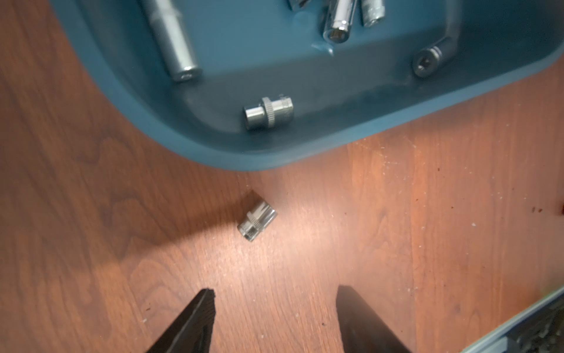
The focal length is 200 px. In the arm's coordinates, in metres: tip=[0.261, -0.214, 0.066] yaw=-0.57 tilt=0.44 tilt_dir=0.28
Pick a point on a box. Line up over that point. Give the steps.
Box: at (244, 161)
Where the gripper would land: (257, 241)
Gap right in the image ≈ -0.017 m
Gap up in the image ≈ 0.059 m
Image right, in the arm's axes = (cos(yaw), sin(yaw)) = (cos(-0.57), sin(-0.57)) = (0.842, -0.540)
Image up, in the arm's axes = (-sin(yaw), cos(yaw)) = (0.540, 0.842)
Move = gap right × image right + gap up × image up = -0.017 × (0.842, -0.540) + 0.059 × (0.540, 0.842) = (0.018, 0.059) m
Goal = tip + move = (0.261, -0.214) + (0.018, 0.059) = (0.279, -0.155) m
Distance to move = √(0.018² + 0.059²) = 0.062 m
Lined up already (within 0.02 m)? 0.062 ≥ 0.02, so no
